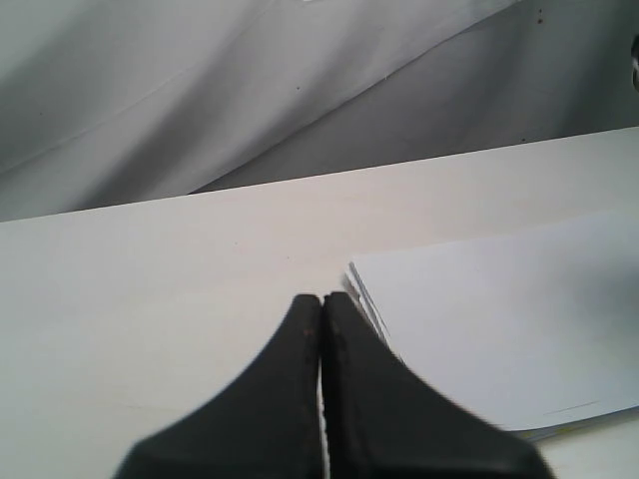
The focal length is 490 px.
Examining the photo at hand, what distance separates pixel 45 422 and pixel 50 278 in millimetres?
209

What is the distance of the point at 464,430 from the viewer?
0.203ft

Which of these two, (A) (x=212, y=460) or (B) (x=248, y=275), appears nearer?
(A) (x=212, y=460)

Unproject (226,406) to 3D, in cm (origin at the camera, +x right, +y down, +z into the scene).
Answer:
(-1.3, 2.6, 6.8)

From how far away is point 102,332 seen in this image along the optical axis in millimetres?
440

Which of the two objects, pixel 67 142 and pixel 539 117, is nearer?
pixel 67 142

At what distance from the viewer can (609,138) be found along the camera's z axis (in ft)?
2.430

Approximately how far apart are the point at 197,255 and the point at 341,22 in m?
0.566

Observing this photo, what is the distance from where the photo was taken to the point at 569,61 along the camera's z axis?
107.6 centimetres

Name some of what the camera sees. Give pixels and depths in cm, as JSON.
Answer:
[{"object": "paper", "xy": [499, 319], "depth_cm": 41.4}]

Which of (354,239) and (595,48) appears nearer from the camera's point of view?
(354,239)

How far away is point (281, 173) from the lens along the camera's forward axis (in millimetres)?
1027

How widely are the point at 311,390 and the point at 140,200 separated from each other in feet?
3.111

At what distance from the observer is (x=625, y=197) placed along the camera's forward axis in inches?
22.80

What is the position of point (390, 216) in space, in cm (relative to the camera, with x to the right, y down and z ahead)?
(8.8, -0.1, 59.2)

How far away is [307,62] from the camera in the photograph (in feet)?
3.022

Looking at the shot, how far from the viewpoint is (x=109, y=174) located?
2.985ft

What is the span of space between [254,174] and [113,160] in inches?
10.43
